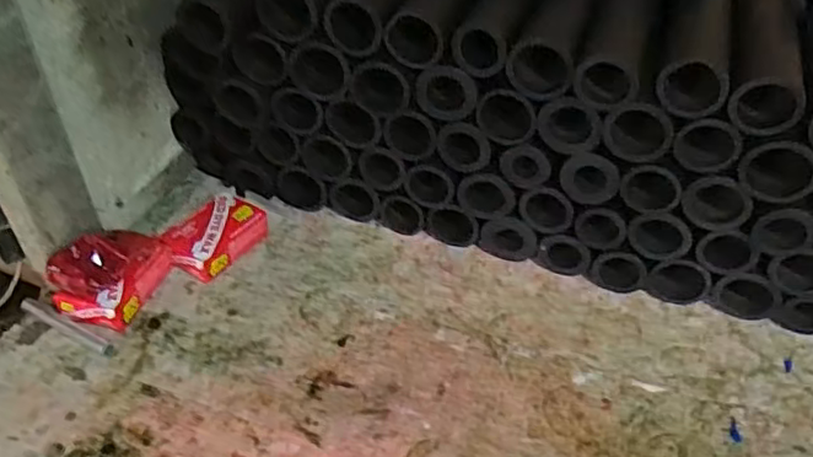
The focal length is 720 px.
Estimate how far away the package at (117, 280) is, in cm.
64.9
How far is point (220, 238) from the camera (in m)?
0.699
